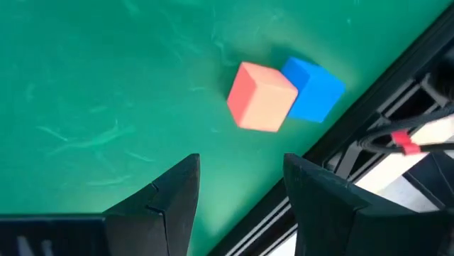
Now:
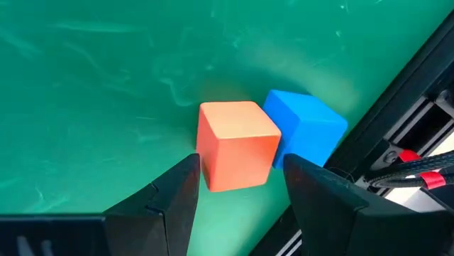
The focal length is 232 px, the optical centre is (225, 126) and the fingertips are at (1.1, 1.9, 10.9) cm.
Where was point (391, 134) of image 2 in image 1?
[384, 108]
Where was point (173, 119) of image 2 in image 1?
[218, 75]
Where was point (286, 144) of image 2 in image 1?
[299, 99]
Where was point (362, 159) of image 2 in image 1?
[357, 128]
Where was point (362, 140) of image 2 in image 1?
[358, 110]
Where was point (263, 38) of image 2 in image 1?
[292, 19]
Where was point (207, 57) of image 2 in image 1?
[250, 28]
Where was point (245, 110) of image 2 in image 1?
[270, 72]
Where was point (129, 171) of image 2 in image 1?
[180, 113]
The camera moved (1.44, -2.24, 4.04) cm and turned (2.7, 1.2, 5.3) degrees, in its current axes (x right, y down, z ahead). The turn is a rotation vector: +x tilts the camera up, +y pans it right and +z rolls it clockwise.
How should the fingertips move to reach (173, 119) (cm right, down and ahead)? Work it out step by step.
In image 1: (218, 75)
Lens distortion: small
Corrected for the turn = (218, 75) rotated by (-2.7, -1.2, -5.3) degrees = (209, 87)
Shift in x = 209 - 173 = 36 px
Pixels from centre = 209 - 225 = -16 px
Depth = (focal length · move right - pixels from centre · move ahead) / shift = (232 · 1.44 - (-16) · 4.04) / 36 = (334.08 - (-64.64)) / 36 = 398.72 / 36 = 11.1 cm
Right of the camera = (x - centre x) · depth / focal length = (173 - 225) · 11.1 / 232 = -2.5 cm
Down from the camera = (y - centre y) · depth / focal length = (119 - 126) · 11.1 / 232 = -0.3 cm
From the fingertips = (right, down, depth) - fingertips = (-2.5, -0.3, 11.1) - (1.1, 1.9, 10.9) = (-3.6, -2.2, 0.2) cm
Is that point where the fingertips would close? no
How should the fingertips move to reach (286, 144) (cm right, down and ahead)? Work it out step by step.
In image 1: (299, 99)
Lens distortion: small
Corrected for the turn = (299, 99) rotated by (-2.7, -1.2, -5.3) degrees = (291, 104)
Shift in y = 104 - 144 = -40 px
Pixels from centre = 104 - 126 = -22 px
Depth = (focal length · move down - pixels from centre · move ahead) / shift = (232 · (-2.24) - (-22) · 4.04) / (-40) = (-519.68 - (-88.88)) / (-40) = -430.8 / (-40) = 10.8 cm
Right of the camera = (x - centre x) · depth / focal length = (286 - 225) · 10.8 / 232 = 2.8 cm
Down from the camera = (y - centre y) · depth / focal length = (144 - 126) · 10.8 / 232 = 0.8 cm
From the fingertips = (right, down, depth) - fingertips = (2.8, 0.8, 10.8) - (1.1, 1.9, 10.9) = (1.7, -1.1, -0.1) cm
Is that point where the fingertips would close? maybe
